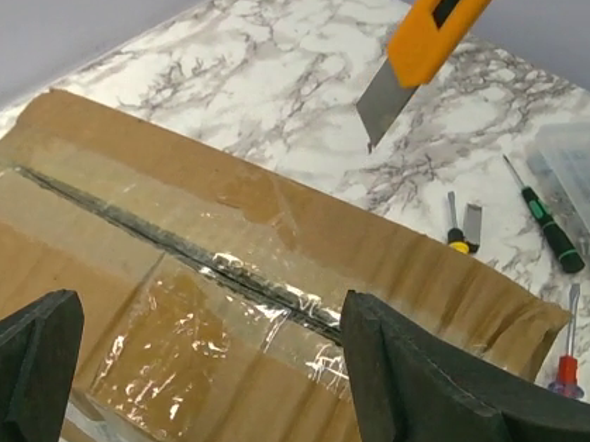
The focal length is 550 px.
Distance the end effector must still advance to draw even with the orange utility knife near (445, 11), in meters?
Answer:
0.113 meters
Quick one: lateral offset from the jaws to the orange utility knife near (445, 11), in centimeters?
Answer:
8.5 centimeters to the right
